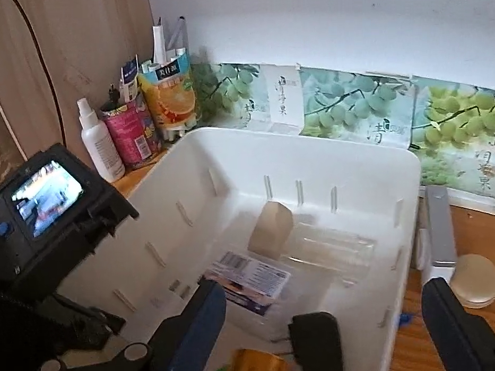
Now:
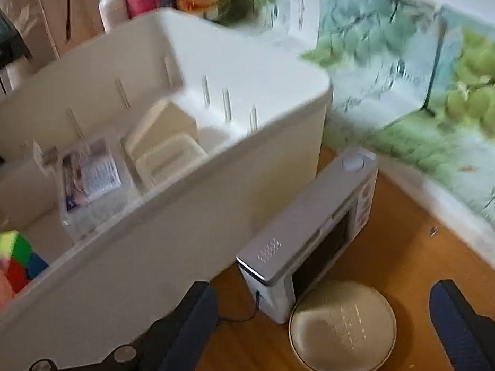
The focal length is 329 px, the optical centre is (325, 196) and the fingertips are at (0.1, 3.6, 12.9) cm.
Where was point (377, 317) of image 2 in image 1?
[486, 263]
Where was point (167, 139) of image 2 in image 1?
[291, 229]
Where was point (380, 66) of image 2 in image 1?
[368, 127]
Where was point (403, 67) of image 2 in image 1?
[388, 123]
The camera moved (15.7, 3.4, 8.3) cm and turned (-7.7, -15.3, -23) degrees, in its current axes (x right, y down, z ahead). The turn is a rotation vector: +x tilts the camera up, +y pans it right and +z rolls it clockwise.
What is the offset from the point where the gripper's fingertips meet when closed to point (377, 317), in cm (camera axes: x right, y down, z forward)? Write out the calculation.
Same point in image 1: (486, 263)
Lens distortion: too large to triangulate
Depth: about 15.3 cm
Right of the camera: about 2.6 cm
Down from the camera: about 6.0 cm
Offset = (right, down, depth) - fingertips = (2.6, 6.0, 15.3) - (0.1, 3.6, 12.9) = (2.5, 2.4, 2.4) cm
Would closing now pinch that exact spot? no
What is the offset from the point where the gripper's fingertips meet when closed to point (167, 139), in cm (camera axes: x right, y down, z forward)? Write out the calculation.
Same point in image 1: (291, 229)
Lens distortion: large, but it mostly cancels out here
With the camera's turn undone = (291, 229) rotated by (7.7, 15.3, 23) degrees = (376, 187)
Disparity in x = 376 - 167 = 209 px
Pixels from centre = 376 - 325 = 51 px
Depth = (focal length * move right - pixels from centre * move ahead) / disparity = (329 * 15.7 - 51 * 8.3) / 209 = (5165.3 - 423.3) / 209 = 4742 / 209 = 22.7 cm
Right of the camera: about -12.0 cm
Down from the camera: about -4.3 cm
Offset = (right, down, depth) - fingertips = (-12.0, -4.3, 22.7) - (0.1, 3.6, 12.9) = (-12.1, -7.9, 9.8) cm
Would closing now pinch that exact spot? no
